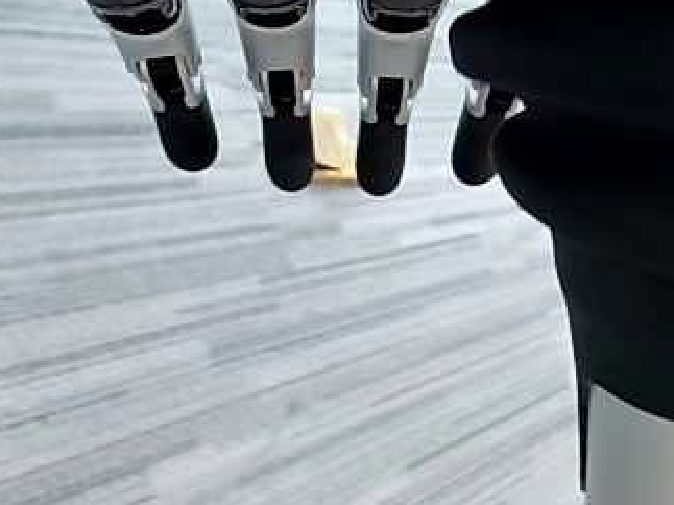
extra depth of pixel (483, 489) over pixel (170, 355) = 0.195 m
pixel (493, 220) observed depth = 1.055 m
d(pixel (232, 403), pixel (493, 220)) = 0.558 m
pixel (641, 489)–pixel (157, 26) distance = 0.119 m
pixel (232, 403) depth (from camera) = 0.694 m
